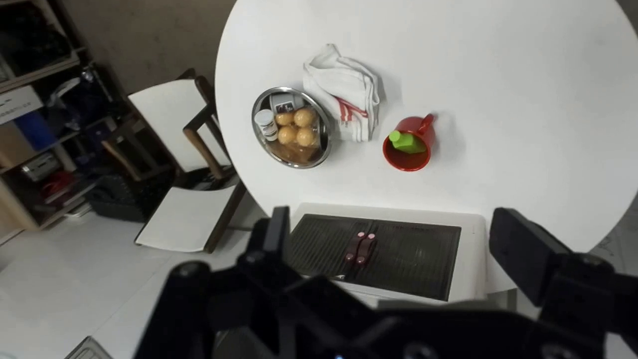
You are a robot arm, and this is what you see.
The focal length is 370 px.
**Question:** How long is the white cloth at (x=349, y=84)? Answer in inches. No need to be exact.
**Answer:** It comes to about 8 inches.

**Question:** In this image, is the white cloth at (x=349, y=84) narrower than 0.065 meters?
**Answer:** No.

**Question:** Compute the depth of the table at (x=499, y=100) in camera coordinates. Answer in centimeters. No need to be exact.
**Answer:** The depth is 68 centimeters.

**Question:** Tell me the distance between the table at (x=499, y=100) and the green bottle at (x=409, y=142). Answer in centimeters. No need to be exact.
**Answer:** Best guess: 18 centimeters.

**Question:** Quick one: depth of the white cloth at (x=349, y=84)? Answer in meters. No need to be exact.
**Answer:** Around 0.71 meters.

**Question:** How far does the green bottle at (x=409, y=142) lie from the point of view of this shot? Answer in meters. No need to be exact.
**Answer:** Depth: 0.71 meters.

